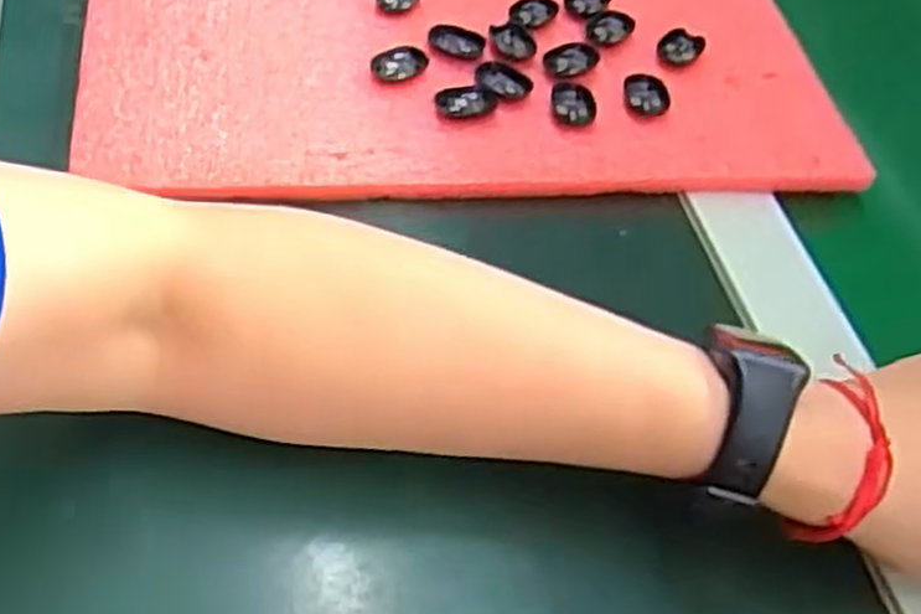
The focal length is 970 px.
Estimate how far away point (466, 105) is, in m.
0.43
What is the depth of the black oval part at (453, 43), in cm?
45.8
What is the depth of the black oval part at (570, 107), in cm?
43.9
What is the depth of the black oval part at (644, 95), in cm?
44.5
